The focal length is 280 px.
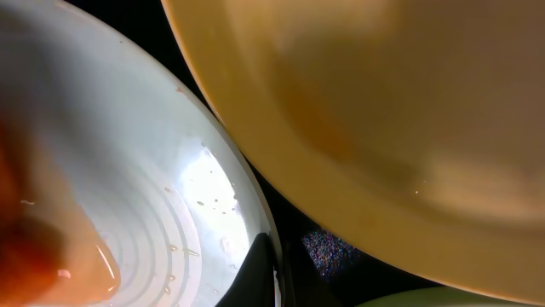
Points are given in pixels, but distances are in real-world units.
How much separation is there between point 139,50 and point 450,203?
4.19 inches

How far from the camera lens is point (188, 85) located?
88mm

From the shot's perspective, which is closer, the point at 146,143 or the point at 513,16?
the point at 513,16

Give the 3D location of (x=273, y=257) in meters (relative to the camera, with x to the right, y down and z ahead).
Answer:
(0.001, 0.033, 0.087)

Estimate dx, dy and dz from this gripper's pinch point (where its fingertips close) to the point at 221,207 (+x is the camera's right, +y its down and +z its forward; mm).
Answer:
(-16, -16, 1)

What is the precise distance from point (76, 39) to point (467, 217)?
0.437 ft

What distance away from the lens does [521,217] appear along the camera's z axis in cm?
8.2

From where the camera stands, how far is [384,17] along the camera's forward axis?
2.86 inches

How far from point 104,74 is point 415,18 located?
9.4cm

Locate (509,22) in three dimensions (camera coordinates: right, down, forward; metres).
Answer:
(0.061, -0.033, 0.070)

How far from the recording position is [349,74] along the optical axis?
0.078 m

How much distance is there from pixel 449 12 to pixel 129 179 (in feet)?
0.363

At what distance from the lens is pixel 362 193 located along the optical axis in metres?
0.085

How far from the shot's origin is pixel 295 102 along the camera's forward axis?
83 millimetres

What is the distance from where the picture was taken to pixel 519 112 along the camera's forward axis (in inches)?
2.98

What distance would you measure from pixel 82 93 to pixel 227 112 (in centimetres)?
5.3

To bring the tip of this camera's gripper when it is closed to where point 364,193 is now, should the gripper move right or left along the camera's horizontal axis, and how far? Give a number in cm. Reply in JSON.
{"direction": "right", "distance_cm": 2.9}

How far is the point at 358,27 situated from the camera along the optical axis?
74 millimetres

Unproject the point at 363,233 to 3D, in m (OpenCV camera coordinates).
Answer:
(0.027, 0.024, 0.081)

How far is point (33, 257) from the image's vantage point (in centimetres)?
11.4

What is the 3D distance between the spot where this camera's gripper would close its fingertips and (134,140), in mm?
61

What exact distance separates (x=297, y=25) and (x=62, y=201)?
107 millimetres

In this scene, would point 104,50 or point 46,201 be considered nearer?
point 104,50
